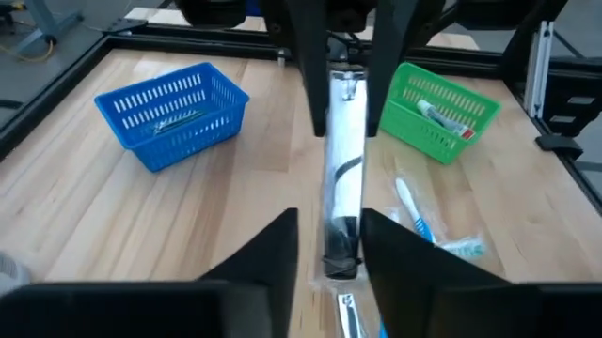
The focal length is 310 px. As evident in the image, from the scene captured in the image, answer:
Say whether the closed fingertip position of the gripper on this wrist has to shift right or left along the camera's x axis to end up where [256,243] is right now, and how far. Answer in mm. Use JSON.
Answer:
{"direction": "left", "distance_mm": 22}

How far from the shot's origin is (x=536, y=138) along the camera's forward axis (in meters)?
0.45

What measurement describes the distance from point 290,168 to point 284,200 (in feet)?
0.16

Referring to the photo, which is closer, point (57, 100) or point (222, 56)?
point (57, 100)

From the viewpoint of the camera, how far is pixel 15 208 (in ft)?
1.04

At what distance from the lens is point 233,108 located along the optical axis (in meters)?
0.37

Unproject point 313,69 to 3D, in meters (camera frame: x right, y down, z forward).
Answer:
(0.004, -0.038, 0.114)

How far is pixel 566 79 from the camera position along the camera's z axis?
0.55 metres

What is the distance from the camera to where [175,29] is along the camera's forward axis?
57.7cm

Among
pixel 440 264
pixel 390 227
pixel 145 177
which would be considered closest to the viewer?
pixel 440 264

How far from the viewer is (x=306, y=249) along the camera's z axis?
1.018 feet

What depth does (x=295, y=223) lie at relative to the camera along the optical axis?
3.70 inches

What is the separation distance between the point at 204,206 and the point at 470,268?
31.0 centimetres

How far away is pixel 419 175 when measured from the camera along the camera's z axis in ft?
1.27

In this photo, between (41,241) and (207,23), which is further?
(41,241)

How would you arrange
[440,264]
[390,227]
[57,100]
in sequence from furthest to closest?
[57,100]
[390,227]
[440,264]

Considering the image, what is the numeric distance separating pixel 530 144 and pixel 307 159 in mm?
335

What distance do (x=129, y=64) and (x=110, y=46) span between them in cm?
6.6

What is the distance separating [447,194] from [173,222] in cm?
31.7

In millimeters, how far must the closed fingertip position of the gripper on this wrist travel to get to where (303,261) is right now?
204

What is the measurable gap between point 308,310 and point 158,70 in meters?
0.46

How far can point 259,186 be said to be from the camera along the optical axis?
0.36 meters

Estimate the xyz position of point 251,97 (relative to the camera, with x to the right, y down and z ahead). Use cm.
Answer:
(-8.1, -11.7, 47.7)

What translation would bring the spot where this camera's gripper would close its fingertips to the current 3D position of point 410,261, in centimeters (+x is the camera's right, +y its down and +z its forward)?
(1.4, 0.1, -4.2)

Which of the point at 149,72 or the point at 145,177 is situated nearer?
the point at 145,177

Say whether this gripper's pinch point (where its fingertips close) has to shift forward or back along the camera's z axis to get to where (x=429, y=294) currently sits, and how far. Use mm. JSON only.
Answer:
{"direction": "back", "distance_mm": 50}

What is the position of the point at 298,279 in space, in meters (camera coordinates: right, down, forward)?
(-0.005, 0.102, 0.289)
